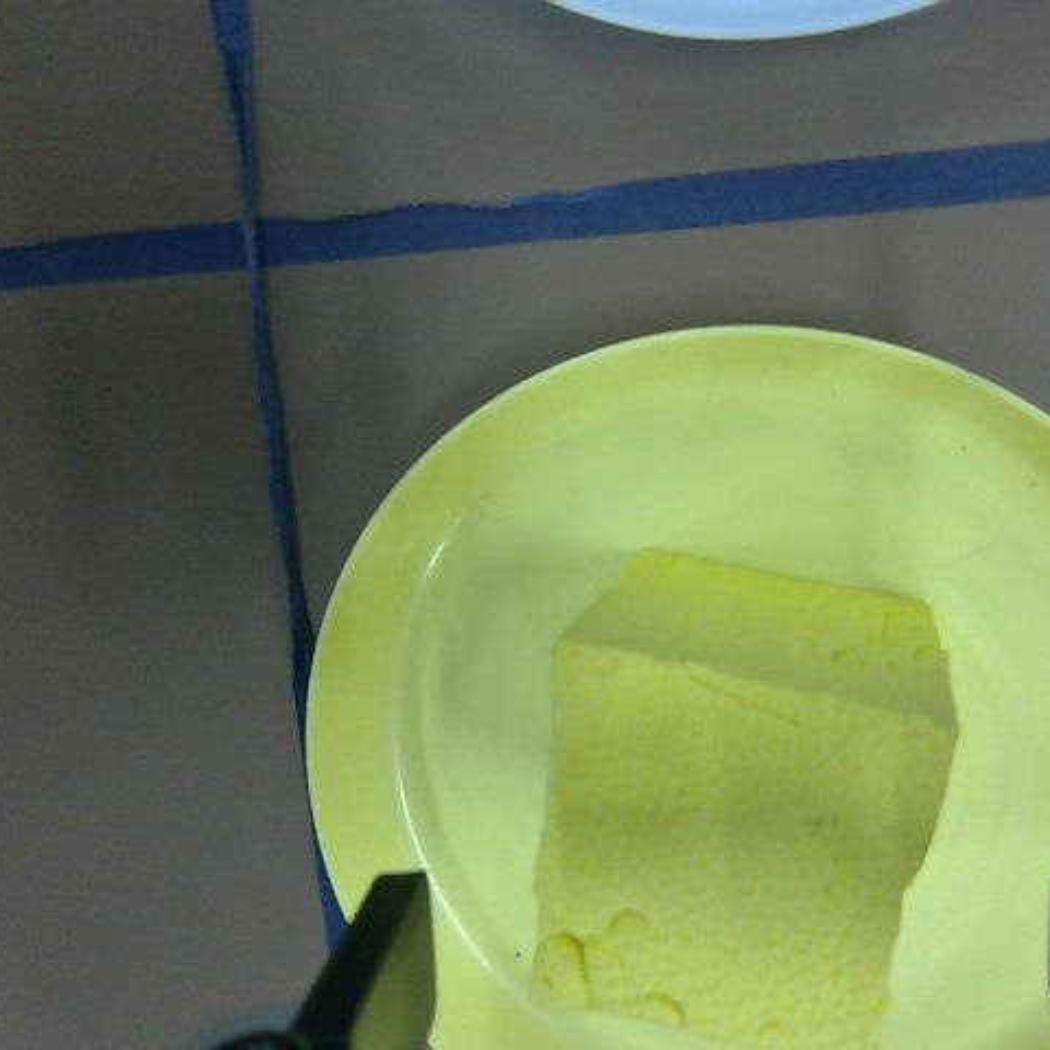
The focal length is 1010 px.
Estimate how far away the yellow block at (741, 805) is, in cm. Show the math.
True size ≈ 6.9 cm
Edge pixels: (552, 770), (928, 841)
Apparent size = sqrt((928 - 552)^2 + (841 - 770)^2) = 383 px
Distance from the camera = focal length * true size / apparent size = 1010 * 6.9 / 383 = 18.2 cm
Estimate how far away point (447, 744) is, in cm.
22.7
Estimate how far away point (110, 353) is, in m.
0.236
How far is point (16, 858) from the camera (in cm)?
26.8
